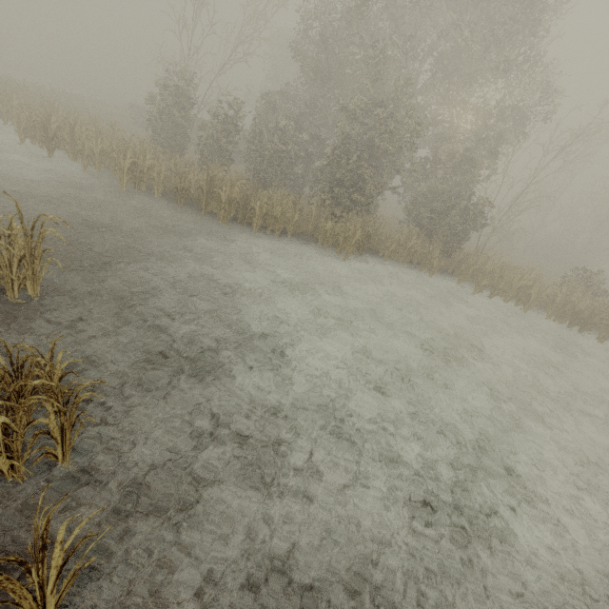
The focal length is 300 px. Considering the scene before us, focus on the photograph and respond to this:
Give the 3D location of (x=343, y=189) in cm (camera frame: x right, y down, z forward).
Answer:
(199, -592, 1571)

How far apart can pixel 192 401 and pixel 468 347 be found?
9.00 meters

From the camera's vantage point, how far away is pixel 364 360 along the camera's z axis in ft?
25.2

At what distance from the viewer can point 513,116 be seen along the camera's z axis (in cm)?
1848

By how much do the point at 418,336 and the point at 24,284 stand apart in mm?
9934

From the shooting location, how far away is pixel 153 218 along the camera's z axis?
460 inches

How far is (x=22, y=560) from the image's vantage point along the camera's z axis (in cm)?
202

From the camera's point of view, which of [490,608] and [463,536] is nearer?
[490,608]

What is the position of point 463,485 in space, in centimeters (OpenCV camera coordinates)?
(274, 312, 523)

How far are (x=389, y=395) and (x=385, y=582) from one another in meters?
3.50

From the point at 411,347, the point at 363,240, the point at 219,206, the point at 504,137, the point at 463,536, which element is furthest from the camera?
the point at 504,137

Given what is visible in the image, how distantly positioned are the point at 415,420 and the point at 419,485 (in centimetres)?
152

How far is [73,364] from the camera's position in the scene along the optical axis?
194 inches

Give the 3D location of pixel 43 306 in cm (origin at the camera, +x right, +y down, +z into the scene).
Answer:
(-501, 5, 584)

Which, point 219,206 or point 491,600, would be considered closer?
point 491,600

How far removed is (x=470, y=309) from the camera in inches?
539

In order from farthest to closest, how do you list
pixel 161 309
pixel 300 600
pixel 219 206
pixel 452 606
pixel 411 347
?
pixel 219 206 → pixel 411 347 → pixel 161 309 → pixel 452 606 → pixel 300 600

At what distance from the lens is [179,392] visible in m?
5.09

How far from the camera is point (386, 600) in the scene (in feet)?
11.5

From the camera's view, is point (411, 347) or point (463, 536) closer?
point (463, 536)

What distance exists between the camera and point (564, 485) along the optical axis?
234 inches

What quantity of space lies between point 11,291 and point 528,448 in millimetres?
10868
